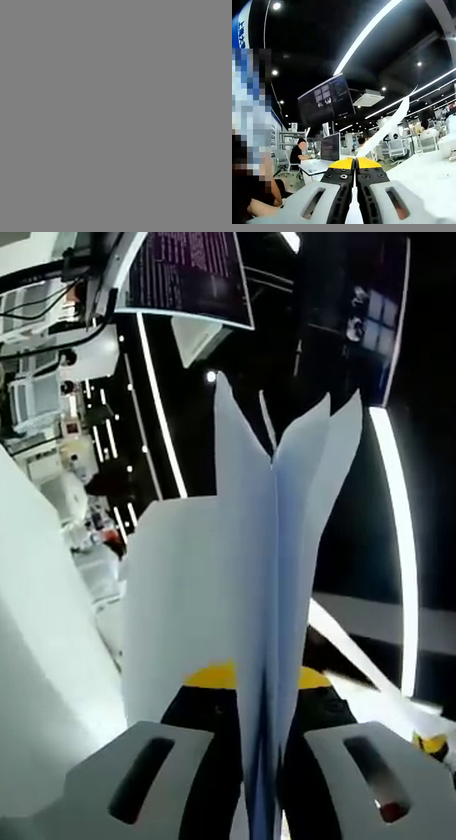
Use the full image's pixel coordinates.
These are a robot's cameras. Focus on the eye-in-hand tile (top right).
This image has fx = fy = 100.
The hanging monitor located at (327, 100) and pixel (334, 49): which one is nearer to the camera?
hanging monitor located at (327, 100)
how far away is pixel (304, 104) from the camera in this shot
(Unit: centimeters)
94
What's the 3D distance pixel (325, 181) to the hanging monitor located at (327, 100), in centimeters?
77
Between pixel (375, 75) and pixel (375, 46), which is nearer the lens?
pixel (375, 46)
